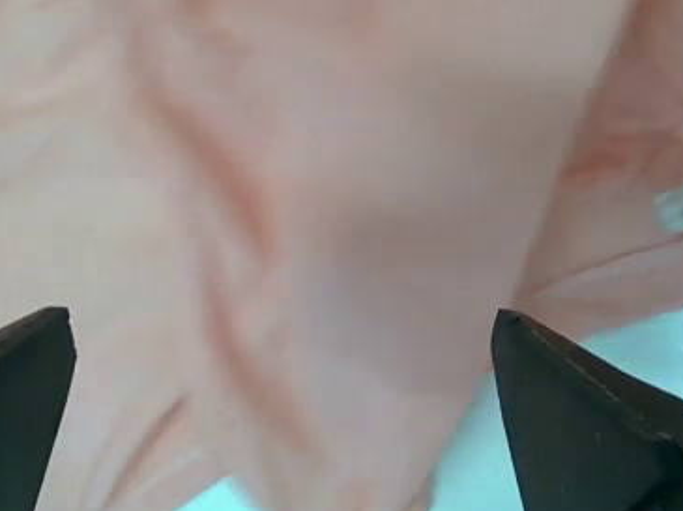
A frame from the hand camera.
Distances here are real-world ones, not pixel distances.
From pixel (678,459) to pixel (498,257) it is one hundred thirty-nine millimetres.
The distance of pixel (167,276) from pixel (174,274) is about four millimetres.
The distance separating pixel (573,442) and pixel (541,42) is roughly one hundred twenty millimetres.
Measured from the camera, pixel (167,276) sits behind pixel (573,442) by one hundred sixty-nine millimetres.
In camera coordinates, pixel (627,358) has a depth of two hundred forty-eight millimetres.
Of pixel (678,459) and pixel (541,42), the shallower in depth is pixel (678,459).
Of pixel (498,257) and pixel (174,274), the lower depth value goes to pixel (498,257).
